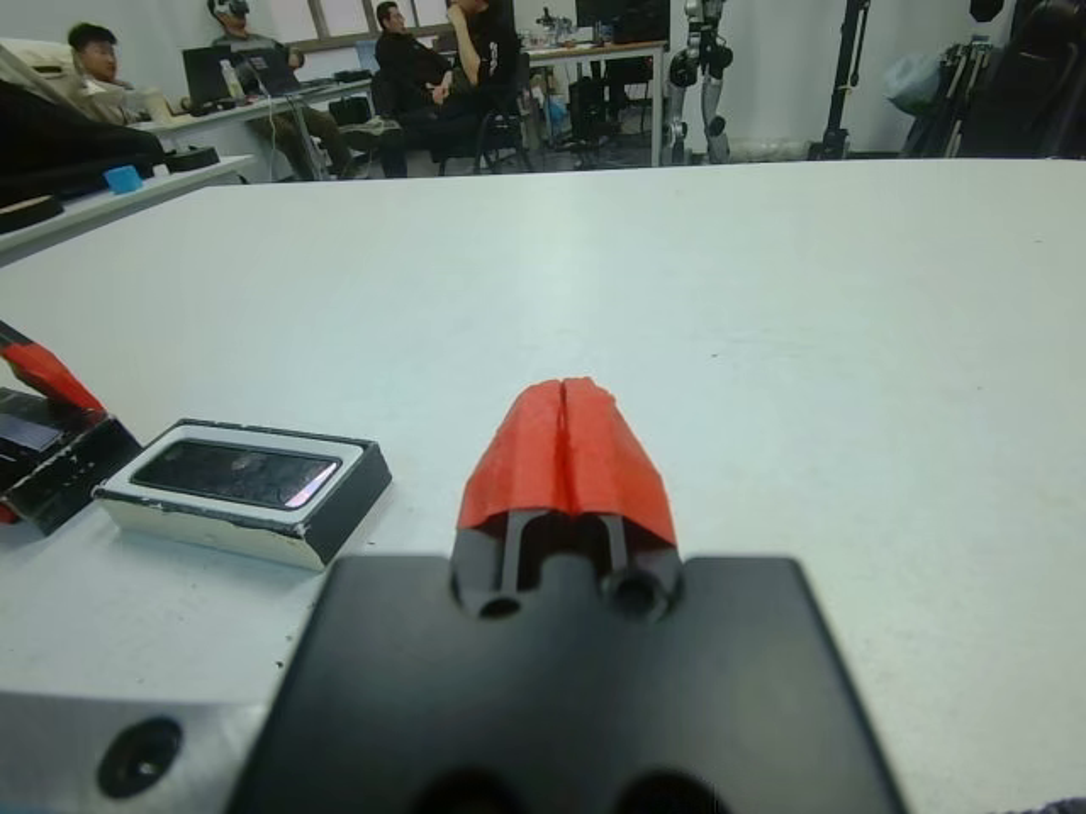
Q1. Roughly how long would you say the box is in cm?
A1. Approximately 10.7cm

Q2. So how far away from us is the box in this picture in cm?
A2. Approximately 17.5cm

